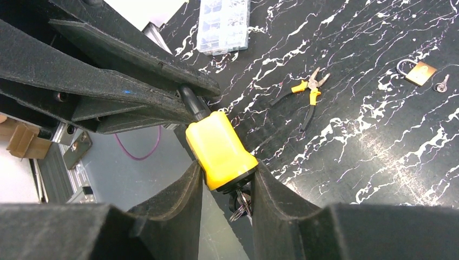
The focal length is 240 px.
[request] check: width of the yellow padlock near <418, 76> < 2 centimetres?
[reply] no
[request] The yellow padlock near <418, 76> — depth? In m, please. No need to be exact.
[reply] In camera coordinates, the yellow padlock near <418, 76> has a depth of 0.42 metres.
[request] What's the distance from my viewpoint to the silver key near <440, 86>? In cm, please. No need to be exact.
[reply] The silver key near <440, 86> has a depth from the camera of 41 centimetres.
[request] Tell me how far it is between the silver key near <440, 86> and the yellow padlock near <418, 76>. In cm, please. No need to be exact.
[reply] A straight line from the silver key near <440, 86> to the yellow padlock near <418, 76> would be 4 centimetres long.
